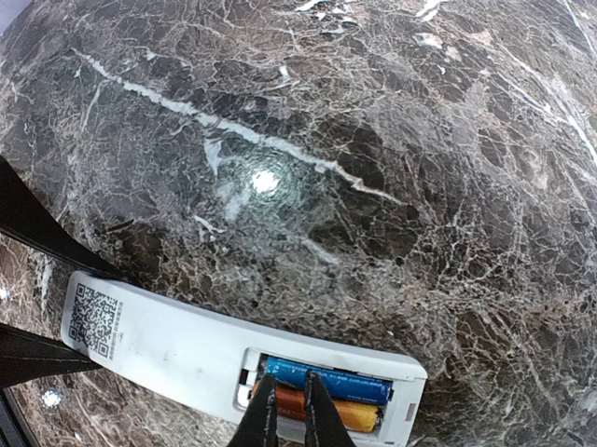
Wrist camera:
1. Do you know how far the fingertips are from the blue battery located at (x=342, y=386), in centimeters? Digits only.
1.7
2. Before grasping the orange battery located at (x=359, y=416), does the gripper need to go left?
no
